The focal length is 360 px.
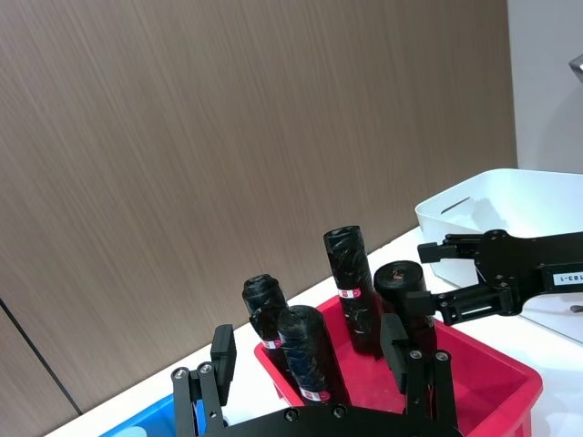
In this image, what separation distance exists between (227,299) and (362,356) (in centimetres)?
23.8

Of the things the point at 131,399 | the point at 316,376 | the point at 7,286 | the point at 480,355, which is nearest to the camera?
the point at 316,376

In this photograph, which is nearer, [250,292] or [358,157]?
[250,292]

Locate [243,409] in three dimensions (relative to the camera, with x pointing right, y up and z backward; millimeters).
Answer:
(-62, -244, -445)

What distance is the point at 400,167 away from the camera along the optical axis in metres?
0.70

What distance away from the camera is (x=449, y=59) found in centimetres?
69.9

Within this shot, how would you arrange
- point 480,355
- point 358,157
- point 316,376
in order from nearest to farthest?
point 316,376
point 480,355
point 358,157

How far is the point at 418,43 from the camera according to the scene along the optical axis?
2.164 feet

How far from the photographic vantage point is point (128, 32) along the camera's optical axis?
0.46m

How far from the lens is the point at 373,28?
61.3 centimetres

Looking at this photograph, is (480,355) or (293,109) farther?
(293,109)

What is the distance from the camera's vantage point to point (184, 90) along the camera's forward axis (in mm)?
503

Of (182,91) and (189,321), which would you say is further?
(189,321)

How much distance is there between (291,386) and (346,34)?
0.54 meters

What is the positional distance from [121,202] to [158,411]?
269 mm

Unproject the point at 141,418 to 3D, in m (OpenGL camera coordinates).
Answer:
(-0.158, -0.214, -0.371)

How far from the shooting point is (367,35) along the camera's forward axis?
0.61 meters

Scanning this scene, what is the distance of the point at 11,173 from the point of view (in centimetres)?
43.2

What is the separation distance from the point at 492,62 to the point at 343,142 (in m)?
0.40

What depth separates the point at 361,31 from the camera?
604mm

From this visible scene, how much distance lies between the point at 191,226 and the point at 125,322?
169mm

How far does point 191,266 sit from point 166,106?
236 millimetres

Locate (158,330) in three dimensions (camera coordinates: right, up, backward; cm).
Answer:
(-20.5, -17.8, -54.3)
